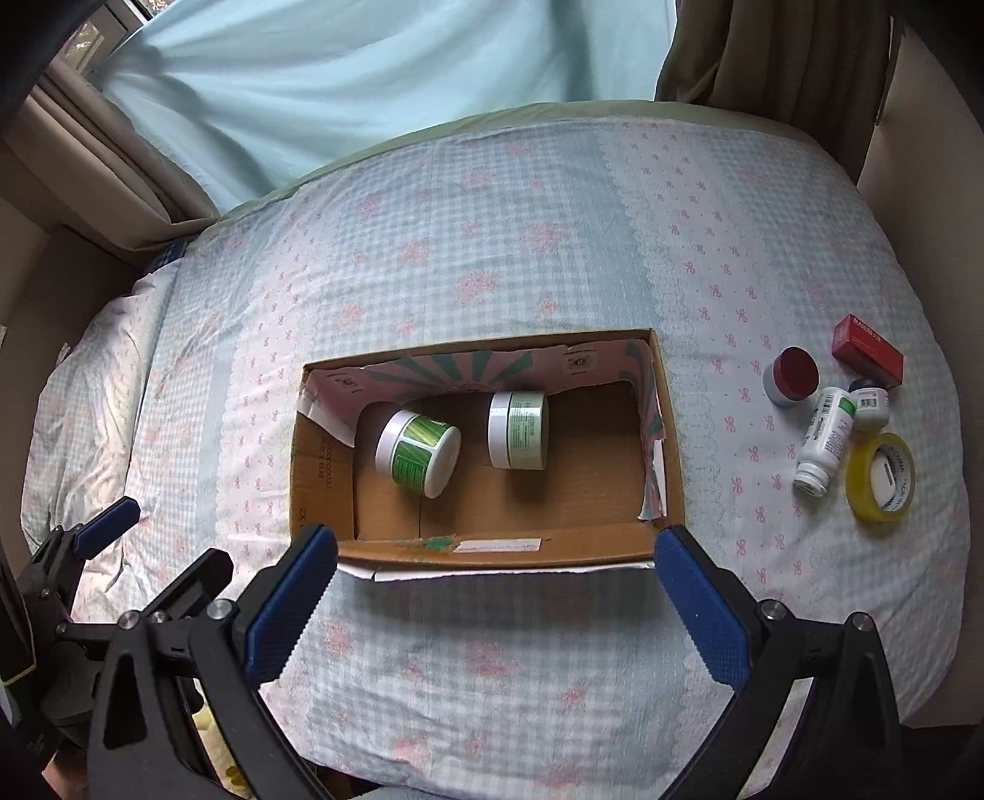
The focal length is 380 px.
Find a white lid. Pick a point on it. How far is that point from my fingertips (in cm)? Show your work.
Where the fingertips would meet: at (495, 525), depth ≈ 12.9 cm
White lid: at (449, 445), depth ≈ 32.9 cm
Forward = object depth - fingertip depth = 32.9 - 12.9 = 20.0 cm
Right of the fingertips ≈ -3.9 cm
Down from the fingertips ≈ -1.5 cm
Distance = sqrt(forward^2 + right^2 + down^2) = sqrt(20.0^2 + (-3.9)^2 + (-1.5)^2) = 20.4 cm
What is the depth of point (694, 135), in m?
0.401
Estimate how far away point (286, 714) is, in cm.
32.2
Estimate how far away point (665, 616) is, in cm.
28.7
